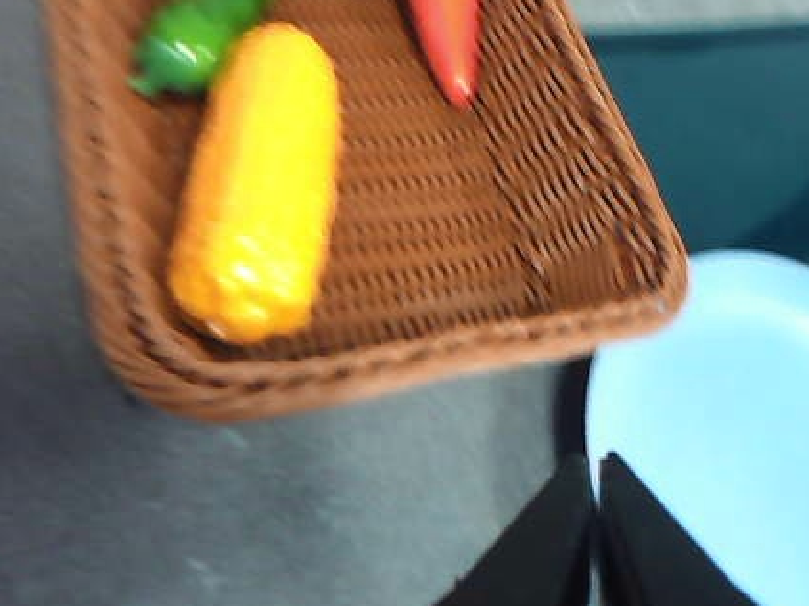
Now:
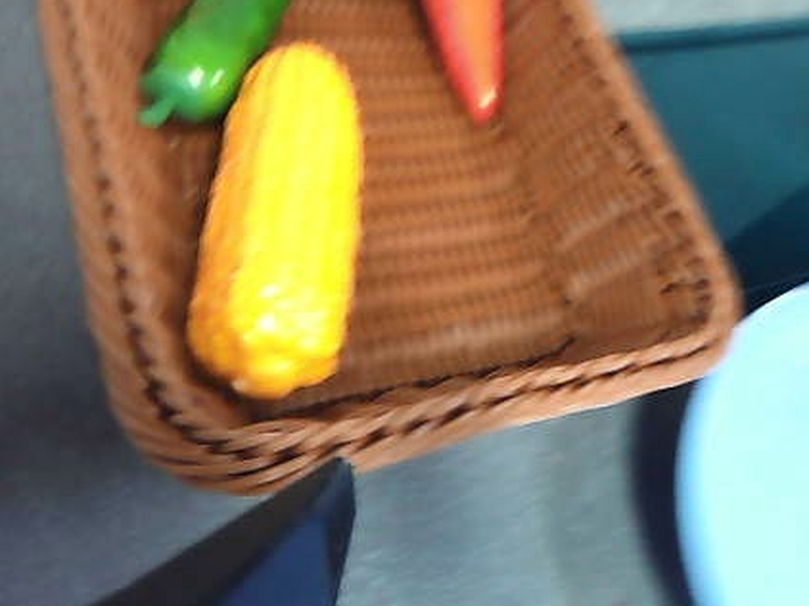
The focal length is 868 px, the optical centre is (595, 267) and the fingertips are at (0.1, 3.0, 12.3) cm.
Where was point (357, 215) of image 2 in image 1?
[333, 182]
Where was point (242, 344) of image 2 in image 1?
[218, 288]
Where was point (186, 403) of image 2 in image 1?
[164, 337]
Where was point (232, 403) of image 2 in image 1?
[207, 347]
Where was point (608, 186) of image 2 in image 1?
[574, 167]
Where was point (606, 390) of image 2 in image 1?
[559, 342]
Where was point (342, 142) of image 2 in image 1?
[319, 116]
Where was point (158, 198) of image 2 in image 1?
[145, 160]
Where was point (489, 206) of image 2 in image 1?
[463, 183]
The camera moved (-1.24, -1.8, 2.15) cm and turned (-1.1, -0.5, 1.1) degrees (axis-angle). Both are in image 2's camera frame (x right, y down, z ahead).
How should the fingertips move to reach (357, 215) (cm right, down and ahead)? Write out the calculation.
In image 1: (333, 182)
Lens distortion: small
With the camera's turn undone = (333, 182) rotated by (1.1, 0.5, -1.1) degrees = (339, 170)
Parallax in y = 170 - 215 = -45 px
Pixels from centre = 170 - 267 = -97 px
Depth = (focal length * move down - pixels from centre * move ahead) / parallax = (868 * (-1.8) - (-97) * 2.15) / (-45) = (-1562.4 - (-208.55)) / (-45) = -1353.85 / (-45) = 30.1 cm
Right of the camera = (x - centre x) * depth / focal length = (357 - 595) * 30.1 / 868 = -8.3 cm
Down from the camera = (y - centre y) * depth / focal length = (215 - 267) * 30.1 / 868 = -1.8 cm
Offset = (right, down, depth) - fingertips = (-8.3, -1.8, 30.1) - (0.1, 3.0, 12.3) = (-8.4, -4.8, 17.8) cm
Between the fingers? no
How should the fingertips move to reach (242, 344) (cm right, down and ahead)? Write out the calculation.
In image 1: (218, 288)
Lens distortion: small
With the camera's turn undone = (218, 288) rotated by (1.1, 0.5, -1.1) degrees = (227, 278)
Parallax in y = 278 - 344 = -66 px
Pixels from centre = 278 - 267 = 11 px
Depth = (focal length * move down - pixels from centre * move ahead) / parallax = (868 * (-1.8) - 11 * 2.15) / (-66) = (-1562.4 - 23.65) / (-66) = -1586.05 / (-66) = 24.0 cm
Right of the camera = (x - centre x) * depth / focal length = (242 - 595) * 24.0 / 868 = -9.8 cm
Down from the camera = (y - centre y) * depth / focal length = (344 - 267) * 24.0 / 868 = 2.1 cm
Offset = (right, down, depth) - fingertips = (-9.8, 2.1, 24.0) - (0.1, 3.0, 12.3) = (-9.9, -0.9, 11.7) cm
Between the fingers? no
